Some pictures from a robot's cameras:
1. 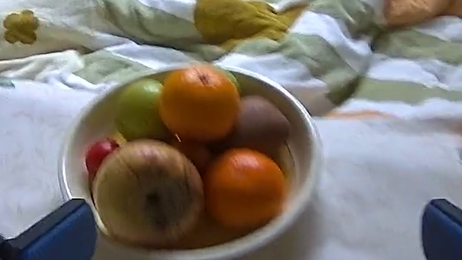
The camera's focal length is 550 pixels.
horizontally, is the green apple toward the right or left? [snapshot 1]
Left
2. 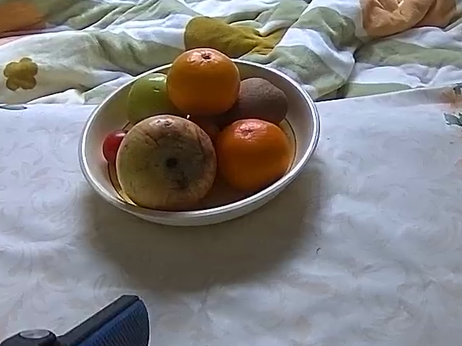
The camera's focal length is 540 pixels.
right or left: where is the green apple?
Left
